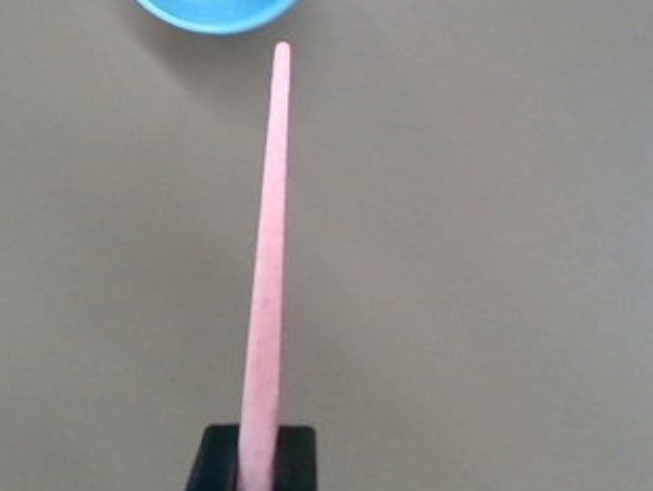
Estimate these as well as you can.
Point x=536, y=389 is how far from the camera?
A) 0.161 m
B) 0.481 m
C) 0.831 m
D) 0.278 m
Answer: B
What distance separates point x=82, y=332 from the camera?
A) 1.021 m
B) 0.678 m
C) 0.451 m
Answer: C
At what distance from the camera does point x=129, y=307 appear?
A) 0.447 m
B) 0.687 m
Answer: A
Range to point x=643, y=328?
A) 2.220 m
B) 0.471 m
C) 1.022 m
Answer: B
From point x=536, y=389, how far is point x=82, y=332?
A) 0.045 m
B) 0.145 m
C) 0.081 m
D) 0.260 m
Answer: D
